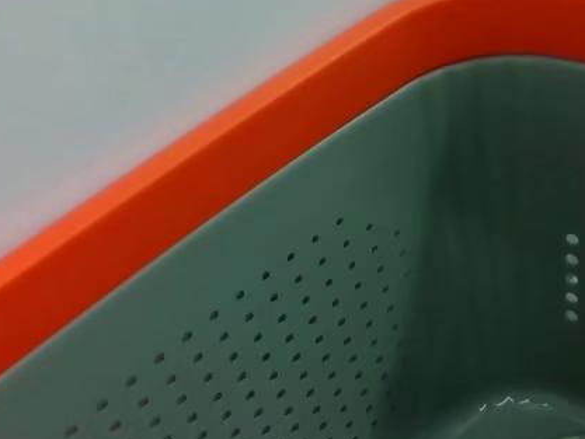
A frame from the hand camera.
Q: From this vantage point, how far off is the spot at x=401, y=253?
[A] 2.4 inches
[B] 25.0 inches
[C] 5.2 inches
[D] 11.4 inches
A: [D]
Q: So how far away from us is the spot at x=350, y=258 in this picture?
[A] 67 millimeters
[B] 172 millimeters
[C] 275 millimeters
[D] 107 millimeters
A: [C]
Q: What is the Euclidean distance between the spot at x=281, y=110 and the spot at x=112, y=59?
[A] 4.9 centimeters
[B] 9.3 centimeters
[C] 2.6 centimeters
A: [A]
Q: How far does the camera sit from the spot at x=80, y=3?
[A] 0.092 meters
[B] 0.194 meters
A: [B]
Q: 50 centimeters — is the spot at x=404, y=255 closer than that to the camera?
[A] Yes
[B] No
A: [A]
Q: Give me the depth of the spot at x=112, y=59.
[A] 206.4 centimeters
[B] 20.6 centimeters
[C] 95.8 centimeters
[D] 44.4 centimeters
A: [B]
